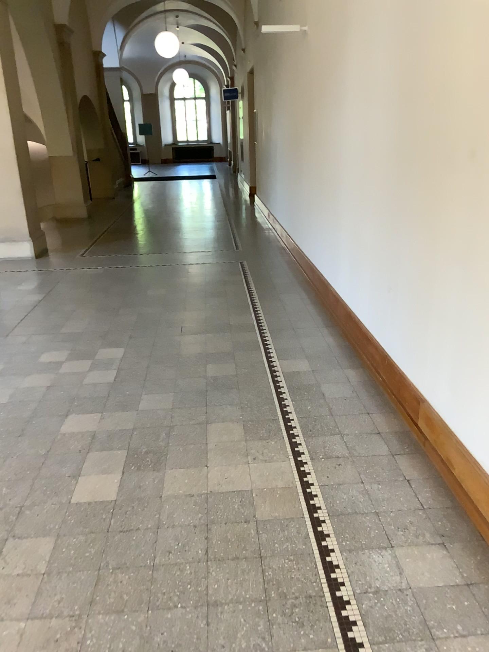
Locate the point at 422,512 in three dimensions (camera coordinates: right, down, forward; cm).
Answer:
(74, 80, 226)

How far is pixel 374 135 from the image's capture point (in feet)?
10.9

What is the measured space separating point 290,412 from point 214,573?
123 cm

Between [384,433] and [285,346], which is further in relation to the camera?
[285,346]

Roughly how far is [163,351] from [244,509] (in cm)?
186

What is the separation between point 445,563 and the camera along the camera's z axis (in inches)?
78.2

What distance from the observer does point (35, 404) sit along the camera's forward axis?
3.25 meters

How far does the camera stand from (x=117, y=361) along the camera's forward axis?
382 centimetres

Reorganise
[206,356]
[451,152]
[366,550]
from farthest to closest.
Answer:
[206,356] → [451,152] → [366,550]

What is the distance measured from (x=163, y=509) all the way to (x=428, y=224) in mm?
1771

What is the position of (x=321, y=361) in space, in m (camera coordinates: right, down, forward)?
(0.53, 0.30, 3.75)

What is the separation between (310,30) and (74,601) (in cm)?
474

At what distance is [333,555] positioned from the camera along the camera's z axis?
2033 mm

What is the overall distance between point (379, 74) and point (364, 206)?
0.82 m

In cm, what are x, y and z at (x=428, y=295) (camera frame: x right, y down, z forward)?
(89, -11, 261)

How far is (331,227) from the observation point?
4.55 m

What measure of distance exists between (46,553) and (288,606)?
0.95 m

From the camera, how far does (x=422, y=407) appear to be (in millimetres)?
2664

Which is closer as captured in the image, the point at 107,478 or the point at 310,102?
the point at 107,478

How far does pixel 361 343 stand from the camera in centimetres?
370

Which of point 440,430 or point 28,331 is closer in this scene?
point 440,430

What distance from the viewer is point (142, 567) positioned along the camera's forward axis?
2004mm

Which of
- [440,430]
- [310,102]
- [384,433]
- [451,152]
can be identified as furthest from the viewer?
[310,102]
